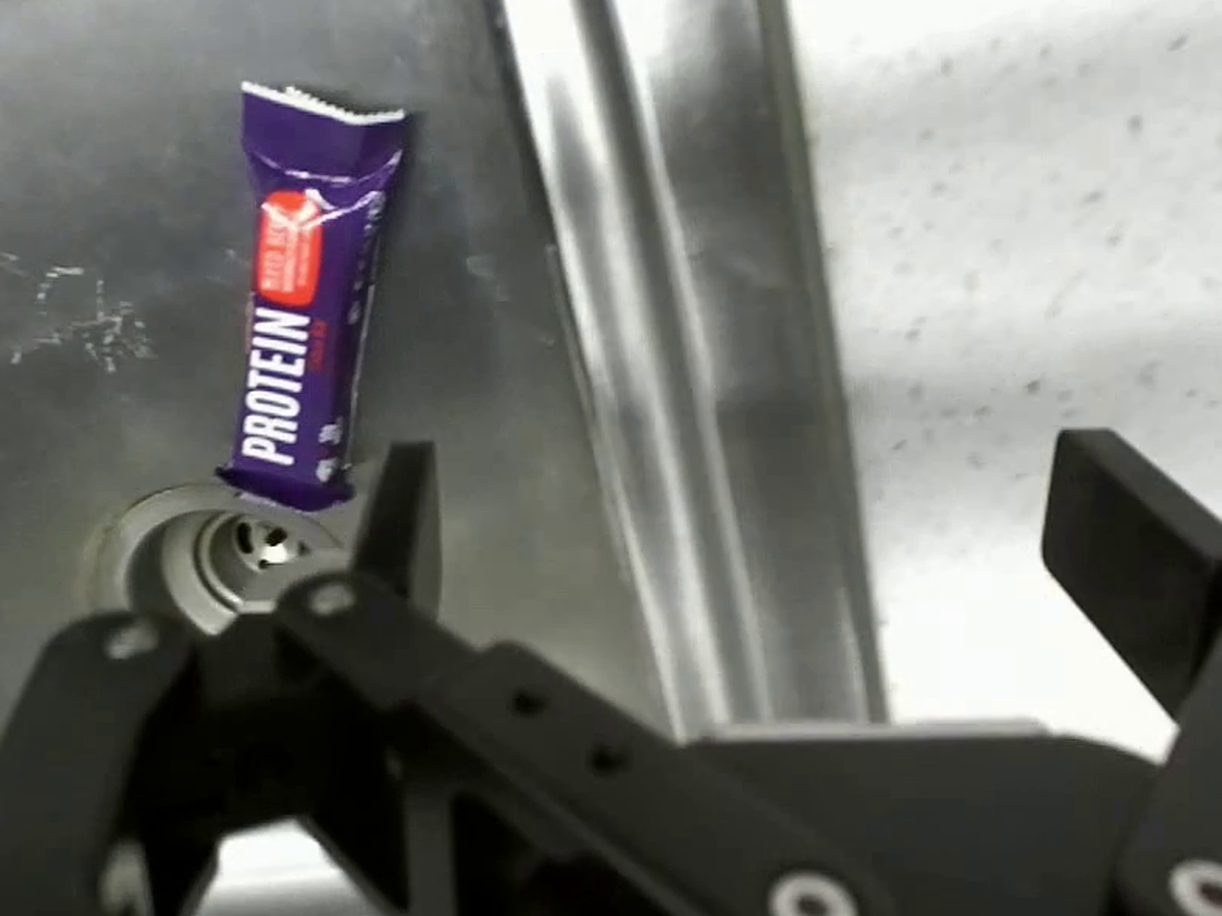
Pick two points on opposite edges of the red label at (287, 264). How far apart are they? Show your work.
Physical size ≈ 3.6 cm
Opposite edges: (284, 304), (295, 192)
Apparent size = √((295 - 284)² + (304 - 192)²) = 113 px
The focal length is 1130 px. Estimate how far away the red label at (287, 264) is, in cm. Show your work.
Depth = focal length × physical size / apparent size = 1130 × 3.6 / 113 = 36.0 cm
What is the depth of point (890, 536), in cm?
24.8
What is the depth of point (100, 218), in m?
0.376
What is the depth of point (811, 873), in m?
0.071
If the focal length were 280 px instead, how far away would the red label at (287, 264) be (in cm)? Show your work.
Depth = focal length × physical size / apparent size = 280 × 3.6 / 113 = 8.9 cm
